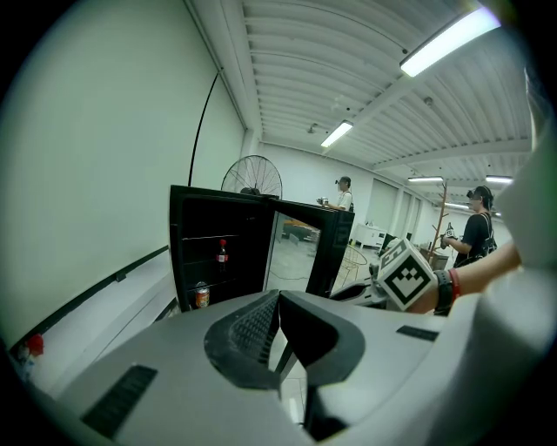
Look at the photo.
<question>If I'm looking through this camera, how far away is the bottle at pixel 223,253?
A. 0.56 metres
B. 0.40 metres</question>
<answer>A.</answer>
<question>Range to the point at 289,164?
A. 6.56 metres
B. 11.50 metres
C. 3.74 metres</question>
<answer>C.</answer>
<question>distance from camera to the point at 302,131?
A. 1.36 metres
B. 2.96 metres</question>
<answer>B.</answer>
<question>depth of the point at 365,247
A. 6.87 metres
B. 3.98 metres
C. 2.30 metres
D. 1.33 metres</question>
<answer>B.</answer>
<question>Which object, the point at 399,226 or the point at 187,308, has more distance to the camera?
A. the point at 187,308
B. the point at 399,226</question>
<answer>B.</answer>
